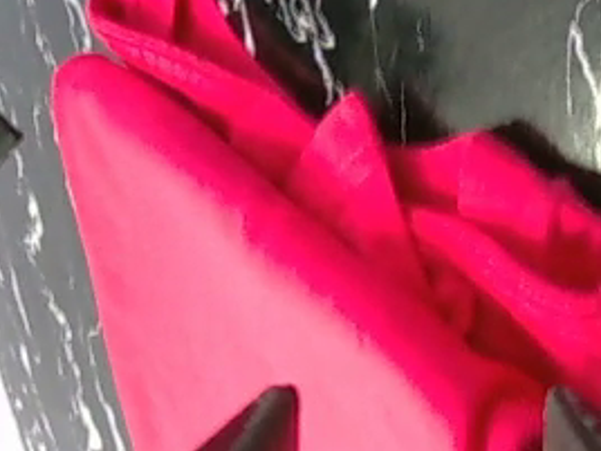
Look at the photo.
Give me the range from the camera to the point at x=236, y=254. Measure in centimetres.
23 cm
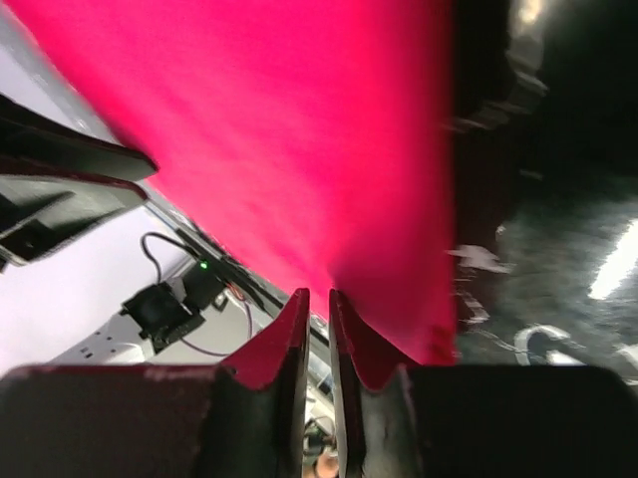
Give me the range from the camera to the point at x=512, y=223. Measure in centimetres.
9 cm
